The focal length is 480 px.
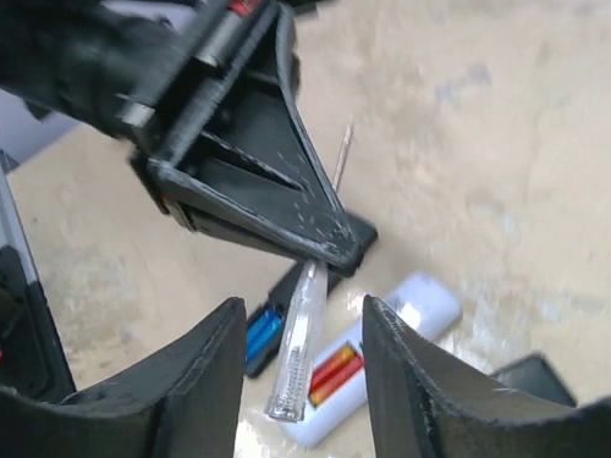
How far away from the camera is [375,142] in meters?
0.45

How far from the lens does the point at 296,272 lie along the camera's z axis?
37.3cm

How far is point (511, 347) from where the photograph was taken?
0.994 ft

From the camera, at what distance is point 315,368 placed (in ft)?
1.03

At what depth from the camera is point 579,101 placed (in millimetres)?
400

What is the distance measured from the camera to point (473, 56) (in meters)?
0.47

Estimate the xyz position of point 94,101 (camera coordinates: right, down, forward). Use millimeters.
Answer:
(-95, -57, 219)

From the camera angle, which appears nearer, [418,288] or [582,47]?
[418,288]

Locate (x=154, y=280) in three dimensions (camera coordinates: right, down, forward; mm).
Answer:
(-136, 46, 431)

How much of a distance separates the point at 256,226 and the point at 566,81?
359 mm

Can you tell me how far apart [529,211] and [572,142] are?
0.248 feet

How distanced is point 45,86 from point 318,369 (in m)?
0.22

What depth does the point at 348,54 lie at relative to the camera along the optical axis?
21.14 inches

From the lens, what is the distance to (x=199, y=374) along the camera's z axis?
0.09m

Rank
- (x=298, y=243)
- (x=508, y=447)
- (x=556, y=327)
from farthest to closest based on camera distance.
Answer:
(x=556, y=327) > (x=298, y=243) > (x=508, y=447)

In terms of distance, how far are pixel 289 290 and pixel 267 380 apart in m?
0.07

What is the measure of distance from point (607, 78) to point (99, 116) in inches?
15.83

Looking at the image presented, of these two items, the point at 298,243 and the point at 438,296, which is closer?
the point at 298,243

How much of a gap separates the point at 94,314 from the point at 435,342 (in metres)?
0.30

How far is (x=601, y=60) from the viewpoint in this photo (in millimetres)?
420

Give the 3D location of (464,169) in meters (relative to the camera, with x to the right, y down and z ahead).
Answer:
(0.131, -0.049, 0.397)

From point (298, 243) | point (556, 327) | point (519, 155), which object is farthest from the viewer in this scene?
point (519, 155)

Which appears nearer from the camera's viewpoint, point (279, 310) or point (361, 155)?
point (279, 310)
